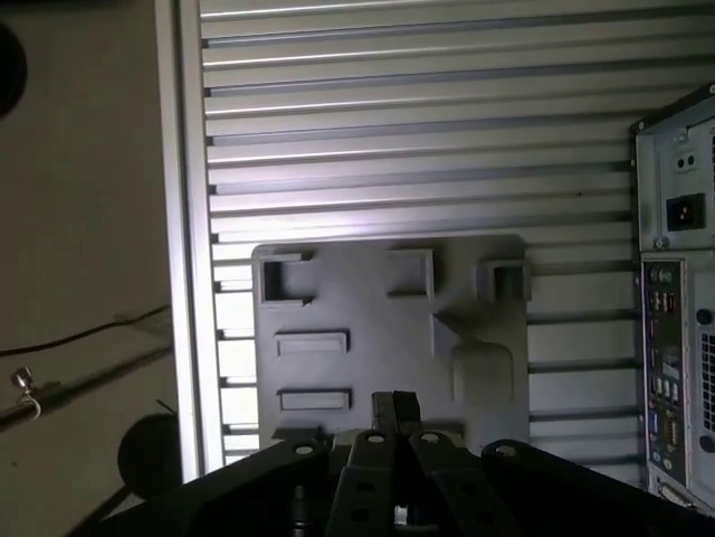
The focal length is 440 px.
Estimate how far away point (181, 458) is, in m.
0.366
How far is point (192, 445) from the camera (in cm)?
36.5
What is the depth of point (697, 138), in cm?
29.4
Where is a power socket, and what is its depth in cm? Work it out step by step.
Position in the image: (684, 210)
Opposite edges: (684, 195), (687, 230)
Size in the image = √((687 - 684)² + (230 - 195)²) = 35 px
Real size ≈ 2.5 cm
Distance = focal length × real size / size in the image = 440 × 2.5 / 35 = 31.4 cm
